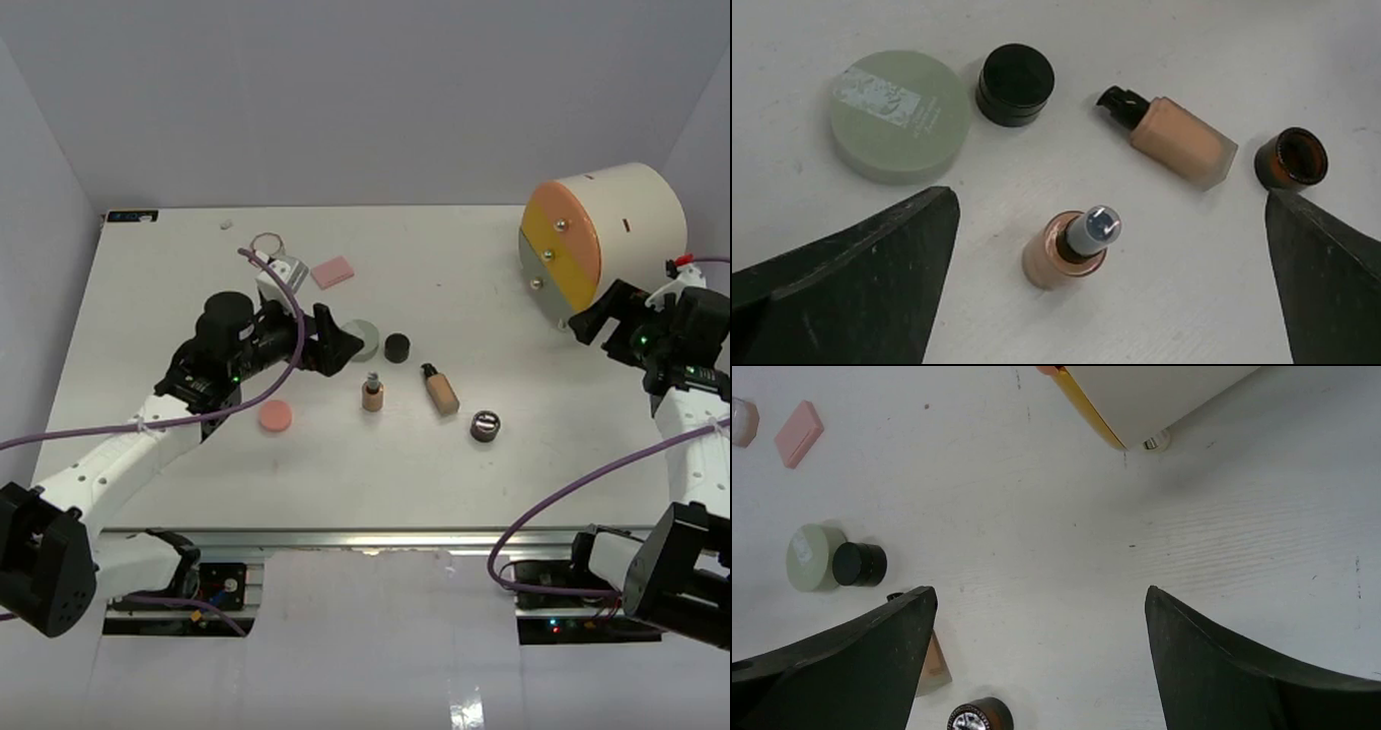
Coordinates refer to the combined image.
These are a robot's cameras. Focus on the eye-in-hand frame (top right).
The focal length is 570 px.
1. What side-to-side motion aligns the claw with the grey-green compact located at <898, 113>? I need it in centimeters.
12.6 cm to the left
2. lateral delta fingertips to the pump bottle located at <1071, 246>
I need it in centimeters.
2.5 cm to the left
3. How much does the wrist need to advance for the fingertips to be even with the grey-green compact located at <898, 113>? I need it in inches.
5.2 in
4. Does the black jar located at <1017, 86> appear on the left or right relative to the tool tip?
left
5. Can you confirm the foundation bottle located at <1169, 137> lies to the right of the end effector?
yes
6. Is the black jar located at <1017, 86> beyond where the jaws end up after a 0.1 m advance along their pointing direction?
yes
